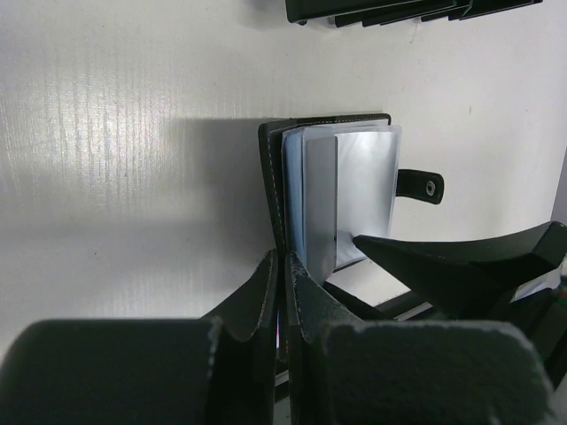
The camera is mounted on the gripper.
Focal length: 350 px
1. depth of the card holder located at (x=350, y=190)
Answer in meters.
0.214 meters.
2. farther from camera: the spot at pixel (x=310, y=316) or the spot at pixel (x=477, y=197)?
The spot at pixel (x=477, y=197).
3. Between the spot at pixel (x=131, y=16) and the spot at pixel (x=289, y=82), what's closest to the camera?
The spot at pixel (x=131, y=16).
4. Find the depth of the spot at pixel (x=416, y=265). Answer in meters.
0.195 meters.
